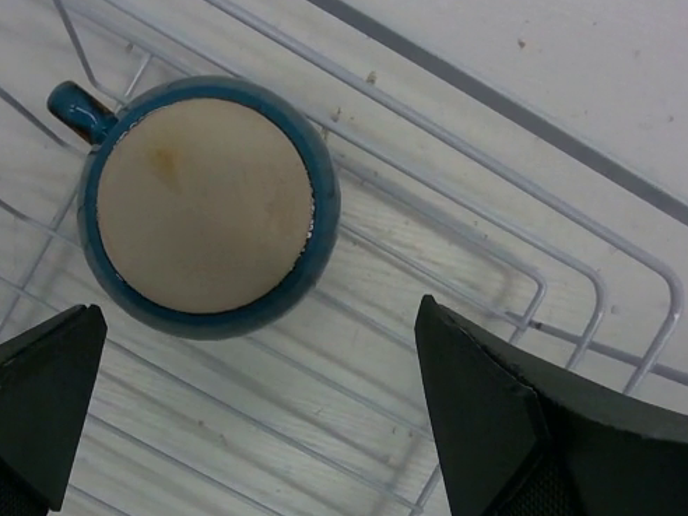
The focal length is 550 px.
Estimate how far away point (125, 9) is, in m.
0.24
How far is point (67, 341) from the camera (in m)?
0.13
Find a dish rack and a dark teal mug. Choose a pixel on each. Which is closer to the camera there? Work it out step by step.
Dish rack: pixel (499, 267), depth ≈ 24.4 cm
Dark teal mug: pixel (206, 204), depth ≈ 15.4 cm
Comparison: 15.4 < 24.4
Answer: dark teal mug
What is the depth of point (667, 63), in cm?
24.2
